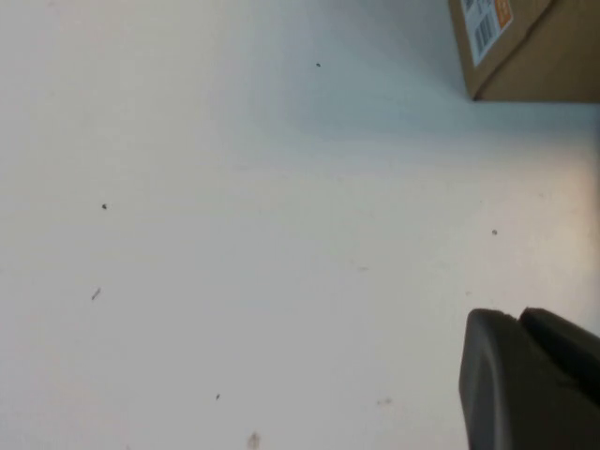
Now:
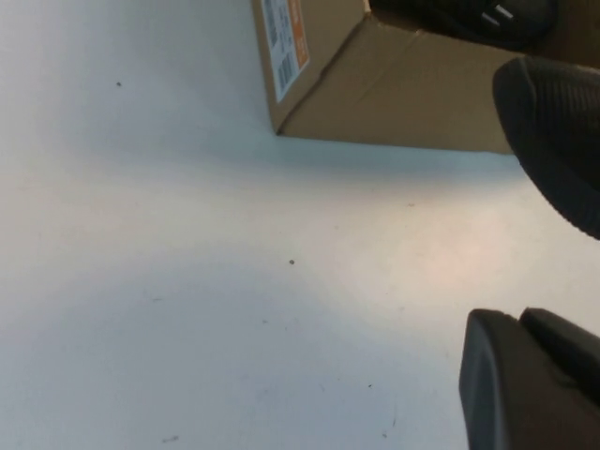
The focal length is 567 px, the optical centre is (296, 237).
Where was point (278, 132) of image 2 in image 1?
[475, 98]
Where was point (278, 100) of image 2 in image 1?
[475, 65]
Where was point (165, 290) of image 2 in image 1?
[370, 261]
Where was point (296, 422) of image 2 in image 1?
hidden
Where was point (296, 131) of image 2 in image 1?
[495, 95]
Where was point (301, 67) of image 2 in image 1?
[503, 26]
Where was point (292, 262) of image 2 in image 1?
[494, 232]
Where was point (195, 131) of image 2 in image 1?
[390, 105]
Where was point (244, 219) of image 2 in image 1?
[442, 190]
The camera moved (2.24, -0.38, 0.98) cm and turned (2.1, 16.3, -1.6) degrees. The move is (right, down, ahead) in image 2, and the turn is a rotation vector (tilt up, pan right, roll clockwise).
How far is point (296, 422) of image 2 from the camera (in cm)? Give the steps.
Match in image 1: hidden, so can't triangulate
Depth ≈ 34.2 cm
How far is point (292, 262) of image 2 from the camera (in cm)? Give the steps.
Match in image 1: (494, 232)
Lens distortion: small
Without the rotation = (494, 232) rotated by (-2.1, -16.3, 1.6) degrees = (325, 256)
Disparity in x = 325 − 292 = 33 px
Pixels from centre = 325 − 296 = 29 px
Depth = (focal length × move right − pixels from centre × move ahead) ÷ disparity = (567 × 2.24 − 29 × 0.98) ÷ 33 = (1270.08 − 28.42) ÷ 33 = 1241.66 ÷ 33 = 37.6 cm
